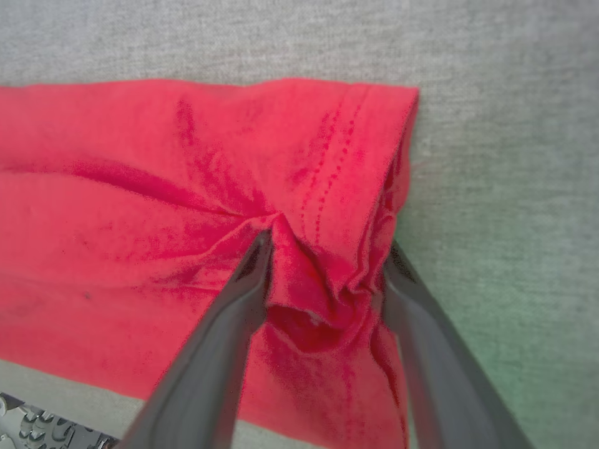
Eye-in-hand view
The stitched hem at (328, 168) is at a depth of 8.3 centimetres.
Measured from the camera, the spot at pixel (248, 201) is 10.0 centimetres away.
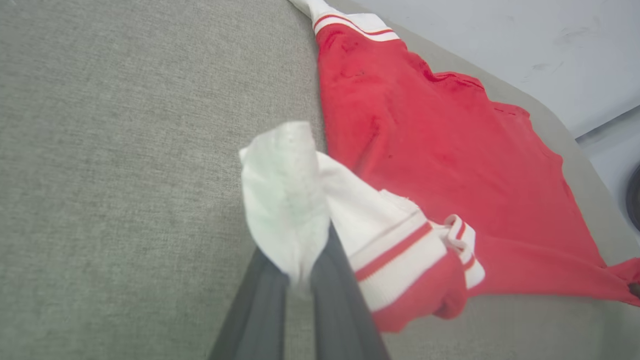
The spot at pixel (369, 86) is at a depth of 22.5 centimetres.
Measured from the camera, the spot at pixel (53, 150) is 12.7 centimetres away.
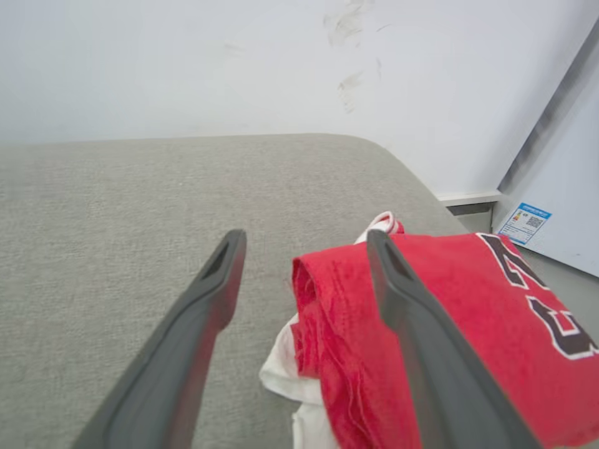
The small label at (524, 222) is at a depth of 75.7 centimetres.
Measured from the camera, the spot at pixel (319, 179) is 31.5 centimetres away.
